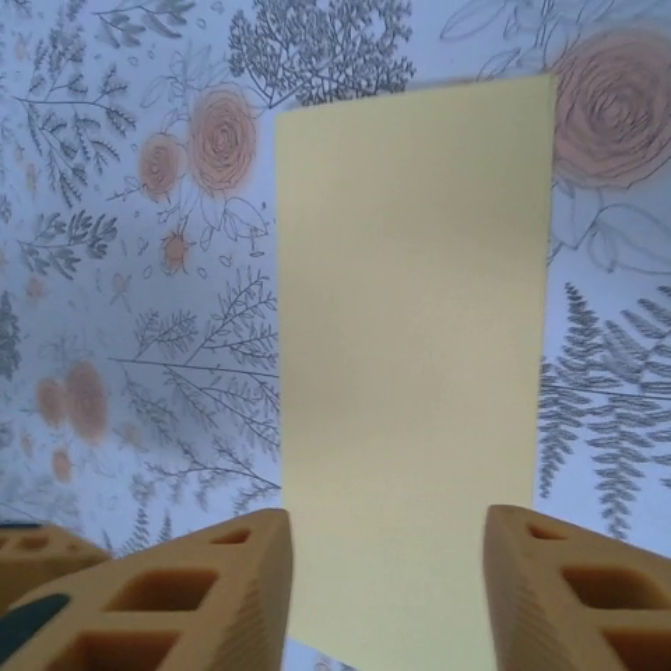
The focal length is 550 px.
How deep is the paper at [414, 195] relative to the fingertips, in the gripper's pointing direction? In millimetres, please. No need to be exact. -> 104 mm
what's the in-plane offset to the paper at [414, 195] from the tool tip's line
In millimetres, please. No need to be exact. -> right by 8 mm and up by 35 mm
